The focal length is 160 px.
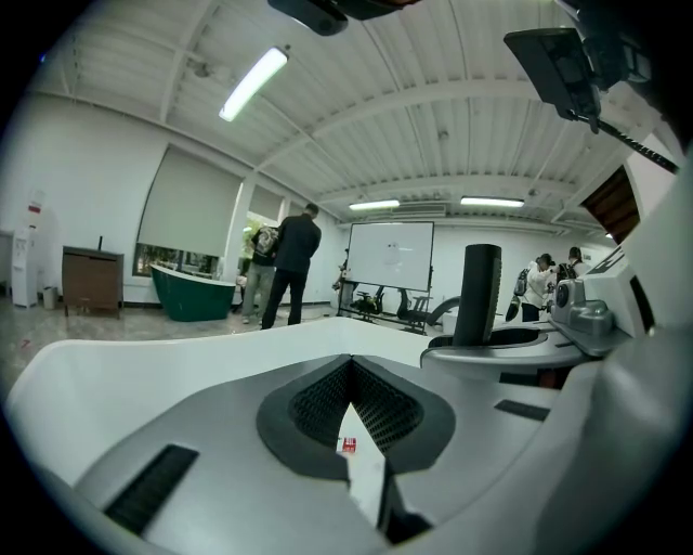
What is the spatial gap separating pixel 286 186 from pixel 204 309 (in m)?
3.011

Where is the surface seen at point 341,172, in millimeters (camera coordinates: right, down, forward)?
(-144, -1993, 2864)

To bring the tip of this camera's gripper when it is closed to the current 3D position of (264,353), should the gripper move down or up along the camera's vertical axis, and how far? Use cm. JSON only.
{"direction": "down", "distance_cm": 29.1}

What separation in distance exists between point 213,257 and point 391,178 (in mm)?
3776

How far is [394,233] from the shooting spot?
2.109 metres

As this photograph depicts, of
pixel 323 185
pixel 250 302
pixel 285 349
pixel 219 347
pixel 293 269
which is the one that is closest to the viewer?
pixel 219 347

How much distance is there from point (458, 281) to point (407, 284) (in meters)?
2.263

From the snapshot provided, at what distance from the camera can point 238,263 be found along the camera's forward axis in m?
2.901

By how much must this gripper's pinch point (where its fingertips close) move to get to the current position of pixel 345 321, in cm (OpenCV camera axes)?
(-3.0, 26.6, 100.6)

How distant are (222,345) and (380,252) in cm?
199.6

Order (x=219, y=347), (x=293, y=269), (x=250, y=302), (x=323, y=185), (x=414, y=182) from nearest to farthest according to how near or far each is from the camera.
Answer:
(x=219, y=347) < (x=293, y=269) < (x=250, y=302) < (x=414, y=182) < (x=323, y=185)

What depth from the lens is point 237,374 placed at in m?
0.530

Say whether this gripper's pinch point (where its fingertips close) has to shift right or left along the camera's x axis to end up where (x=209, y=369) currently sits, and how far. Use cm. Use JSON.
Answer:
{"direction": "left", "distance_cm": 51.4}

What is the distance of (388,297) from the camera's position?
4.084m

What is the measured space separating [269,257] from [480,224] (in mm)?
4164

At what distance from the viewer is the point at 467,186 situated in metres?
2.226

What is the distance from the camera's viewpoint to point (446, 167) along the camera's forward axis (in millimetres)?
2161

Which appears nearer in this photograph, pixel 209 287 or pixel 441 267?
pixel 209 287

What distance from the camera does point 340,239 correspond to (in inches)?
198.59

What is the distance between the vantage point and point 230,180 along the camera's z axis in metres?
2.417

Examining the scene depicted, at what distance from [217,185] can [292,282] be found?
2.481m

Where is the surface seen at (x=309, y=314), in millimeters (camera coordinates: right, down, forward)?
(-810, 797, 3220)

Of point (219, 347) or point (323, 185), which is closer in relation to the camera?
point (219, 347)

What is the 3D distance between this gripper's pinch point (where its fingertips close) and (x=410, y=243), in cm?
209.8

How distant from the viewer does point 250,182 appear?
2663 mm

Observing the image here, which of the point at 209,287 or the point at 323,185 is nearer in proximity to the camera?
the point at 209,287

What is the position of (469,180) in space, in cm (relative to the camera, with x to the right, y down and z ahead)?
(200.9, -159.3, 214.3)
